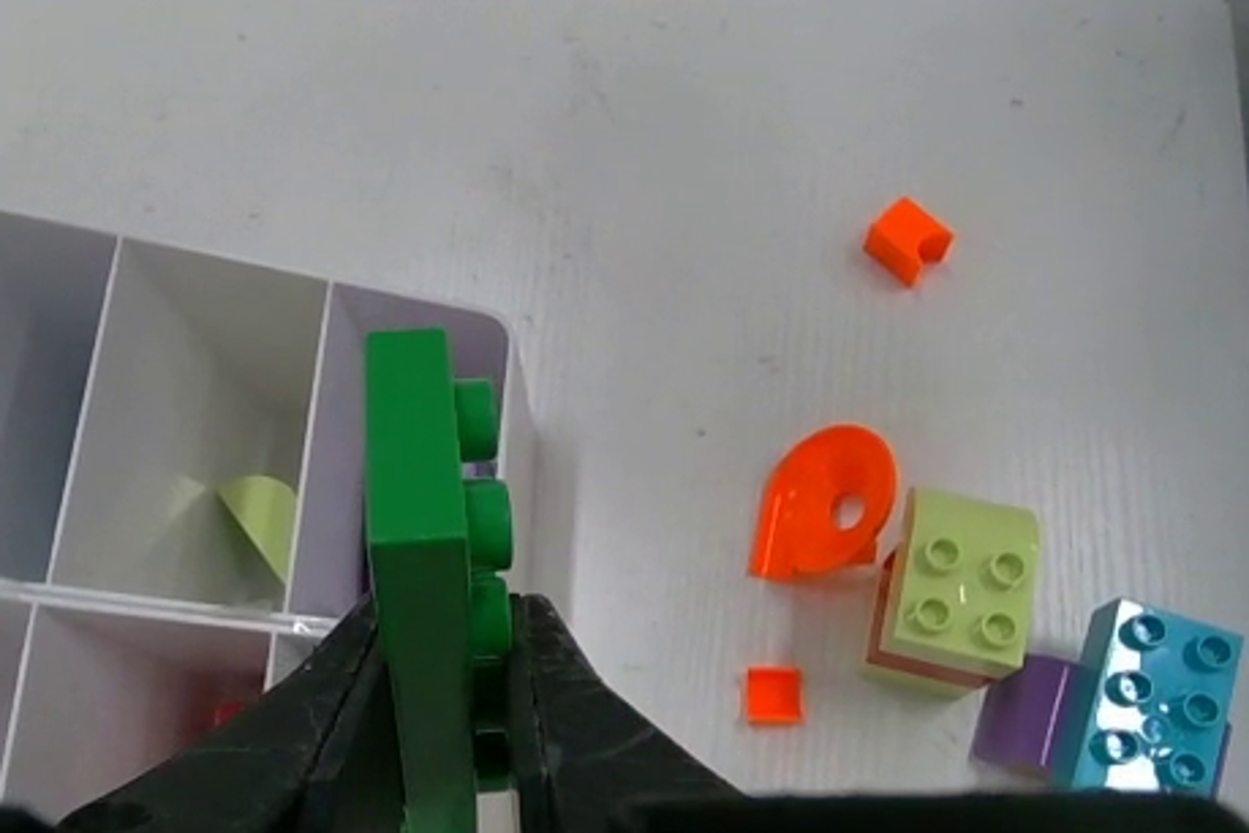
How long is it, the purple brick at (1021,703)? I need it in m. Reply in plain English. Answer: Judging from the image, the purple brick at (1021,703) is about 0.033 metres long.
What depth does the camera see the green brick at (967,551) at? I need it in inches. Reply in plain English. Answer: Looking through the camera, the green brick at (967,551) is about 10.8 inches away.
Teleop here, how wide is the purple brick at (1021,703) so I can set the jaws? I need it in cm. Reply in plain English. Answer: The real width of the purple brick at (1021,703) is roughly 2.0 centimetres.
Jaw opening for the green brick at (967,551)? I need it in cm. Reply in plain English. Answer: For the green brick at (967,551), the width is 3.4 centimetres.
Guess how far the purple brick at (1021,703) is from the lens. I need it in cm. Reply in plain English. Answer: In camera coordinates, the purple brick at (1021,703) has a depth of 30.1 centimetres.
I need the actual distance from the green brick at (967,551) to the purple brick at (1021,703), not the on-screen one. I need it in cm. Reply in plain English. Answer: The distance separating the green brick at (967,551) and the purple brick at (1021,703) is roughly 6.0 centimetres.
